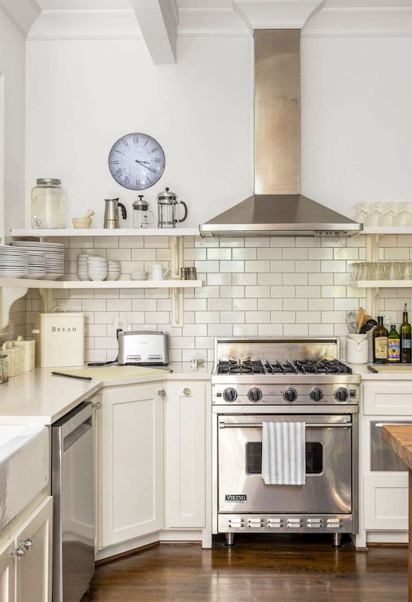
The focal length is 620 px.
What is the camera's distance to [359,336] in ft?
12.6

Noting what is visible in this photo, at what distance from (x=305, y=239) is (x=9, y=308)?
1903 millimetres

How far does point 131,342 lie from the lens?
3872 millimetres

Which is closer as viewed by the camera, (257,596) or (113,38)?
(257,596)

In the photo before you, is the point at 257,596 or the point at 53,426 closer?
the point at 53,426

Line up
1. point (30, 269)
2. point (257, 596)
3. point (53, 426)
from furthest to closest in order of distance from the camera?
point (30, 269) > point (257, 596) > point (53, 426)

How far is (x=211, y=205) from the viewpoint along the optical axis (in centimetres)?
406

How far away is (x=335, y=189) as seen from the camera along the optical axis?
13.3 feet

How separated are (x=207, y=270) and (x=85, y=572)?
199cm

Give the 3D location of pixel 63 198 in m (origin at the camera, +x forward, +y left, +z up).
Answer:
(4.03, 0.93, 0.67)

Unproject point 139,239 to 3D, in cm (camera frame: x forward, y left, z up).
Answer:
(408, 44, 41)

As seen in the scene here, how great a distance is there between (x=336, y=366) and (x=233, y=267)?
0.97 meters

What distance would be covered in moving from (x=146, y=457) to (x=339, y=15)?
301 cm

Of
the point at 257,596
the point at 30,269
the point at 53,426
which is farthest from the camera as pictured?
the point at 30,269

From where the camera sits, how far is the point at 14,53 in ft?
12.6

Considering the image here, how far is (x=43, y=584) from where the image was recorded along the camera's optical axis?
217cm

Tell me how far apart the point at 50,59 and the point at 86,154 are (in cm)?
67

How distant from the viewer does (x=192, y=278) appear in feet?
12.9

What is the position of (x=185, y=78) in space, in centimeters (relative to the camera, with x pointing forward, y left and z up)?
(406, 13, 147)

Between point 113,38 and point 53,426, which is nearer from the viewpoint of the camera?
point 53,426

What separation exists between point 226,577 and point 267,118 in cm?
270

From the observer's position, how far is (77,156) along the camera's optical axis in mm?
4079

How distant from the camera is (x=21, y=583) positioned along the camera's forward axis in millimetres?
1897
